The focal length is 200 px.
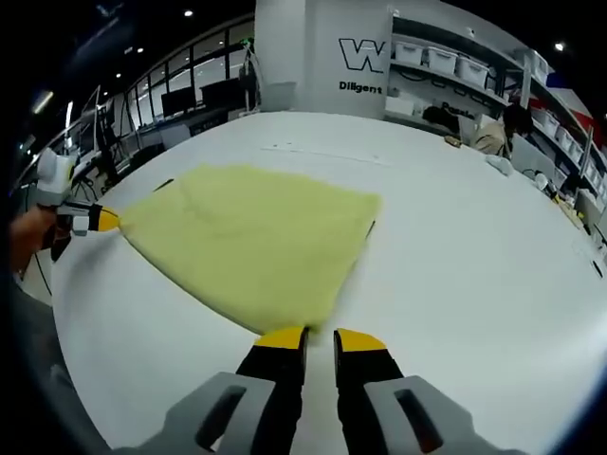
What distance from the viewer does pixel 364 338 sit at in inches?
3.59

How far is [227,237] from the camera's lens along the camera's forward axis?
0.655ft

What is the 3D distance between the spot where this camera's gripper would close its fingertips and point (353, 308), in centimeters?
2.7

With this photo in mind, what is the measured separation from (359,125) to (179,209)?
658 millimetres

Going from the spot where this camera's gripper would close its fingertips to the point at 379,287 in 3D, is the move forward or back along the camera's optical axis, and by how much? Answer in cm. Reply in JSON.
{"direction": "forward", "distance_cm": 3.4}

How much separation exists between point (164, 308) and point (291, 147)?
400 mm

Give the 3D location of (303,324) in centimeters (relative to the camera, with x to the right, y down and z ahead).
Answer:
(-0.8, 6.1, 13.1)

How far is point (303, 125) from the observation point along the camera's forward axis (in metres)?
0.608

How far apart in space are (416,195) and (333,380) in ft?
0.898

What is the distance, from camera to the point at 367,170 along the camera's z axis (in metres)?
0.333

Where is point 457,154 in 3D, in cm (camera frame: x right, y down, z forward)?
(49.1, -29.0, 52.0)

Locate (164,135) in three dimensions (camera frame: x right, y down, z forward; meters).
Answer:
(-1.741, -1.187, 1.587)

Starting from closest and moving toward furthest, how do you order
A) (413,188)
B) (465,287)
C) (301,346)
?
(301,346) < (465,287) < (413,188)

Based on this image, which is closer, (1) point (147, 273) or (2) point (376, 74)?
(1) point (147, 273)

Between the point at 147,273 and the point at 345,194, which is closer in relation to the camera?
the point at 147,273

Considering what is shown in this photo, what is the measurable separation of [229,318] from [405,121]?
6.663 feet

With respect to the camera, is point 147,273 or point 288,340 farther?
point 147,273

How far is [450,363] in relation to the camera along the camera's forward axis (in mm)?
105

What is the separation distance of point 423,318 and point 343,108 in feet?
8.564

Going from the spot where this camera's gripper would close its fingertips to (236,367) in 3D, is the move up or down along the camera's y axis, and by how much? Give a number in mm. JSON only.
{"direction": "down", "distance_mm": 34}

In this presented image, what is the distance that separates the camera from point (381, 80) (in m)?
1.716

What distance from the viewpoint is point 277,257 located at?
17.7 centimetres

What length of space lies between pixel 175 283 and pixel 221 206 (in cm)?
12.1

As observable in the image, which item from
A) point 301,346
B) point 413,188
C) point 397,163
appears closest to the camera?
point 301,346

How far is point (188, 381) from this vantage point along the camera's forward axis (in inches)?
3.70

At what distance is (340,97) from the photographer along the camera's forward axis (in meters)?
2.024

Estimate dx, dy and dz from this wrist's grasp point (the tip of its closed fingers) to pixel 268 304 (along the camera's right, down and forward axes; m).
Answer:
(-0.047, -0.004, 0.017)
